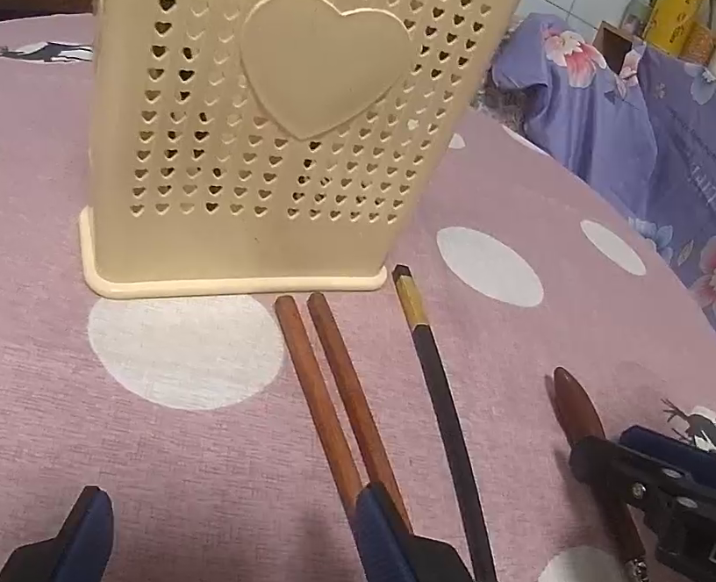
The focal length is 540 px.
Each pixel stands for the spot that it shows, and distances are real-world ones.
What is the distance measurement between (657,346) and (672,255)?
0.689 metres

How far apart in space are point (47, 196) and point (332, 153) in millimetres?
137

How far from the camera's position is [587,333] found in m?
0.293

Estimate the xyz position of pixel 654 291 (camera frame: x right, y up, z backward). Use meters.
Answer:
(0.244, 0.007, -0.392)

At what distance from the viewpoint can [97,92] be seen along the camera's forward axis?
14.2cm

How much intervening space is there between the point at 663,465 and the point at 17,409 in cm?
21.6

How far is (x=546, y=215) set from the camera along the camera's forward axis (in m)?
0.406

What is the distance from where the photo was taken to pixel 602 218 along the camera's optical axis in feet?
1.538

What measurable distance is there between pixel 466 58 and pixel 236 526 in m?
0.170

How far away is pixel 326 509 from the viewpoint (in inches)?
5.94

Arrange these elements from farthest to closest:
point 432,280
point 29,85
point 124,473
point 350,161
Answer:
point 29,85
point 432,280
point 350,161
point 124,473

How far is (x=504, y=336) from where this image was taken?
0.255 meters

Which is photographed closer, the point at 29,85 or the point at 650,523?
the point at 650,523

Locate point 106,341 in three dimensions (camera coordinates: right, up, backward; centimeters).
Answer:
(-8.4, -1.6, -16.7)

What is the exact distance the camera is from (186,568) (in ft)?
0.397

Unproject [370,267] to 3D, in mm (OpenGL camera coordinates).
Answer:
(6, 10, -237)

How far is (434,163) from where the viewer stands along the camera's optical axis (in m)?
0.209

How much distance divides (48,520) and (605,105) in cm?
91.8

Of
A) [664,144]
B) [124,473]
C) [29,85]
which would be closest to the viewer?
[124,473]

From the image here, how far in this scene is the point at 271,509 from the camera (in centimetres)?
14.4

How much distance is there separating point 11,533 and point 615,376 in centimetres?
28.5

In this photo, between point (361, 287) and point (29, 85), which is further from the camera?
point (29, 85)

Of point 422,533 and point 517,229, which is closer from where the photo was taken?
point 422,533
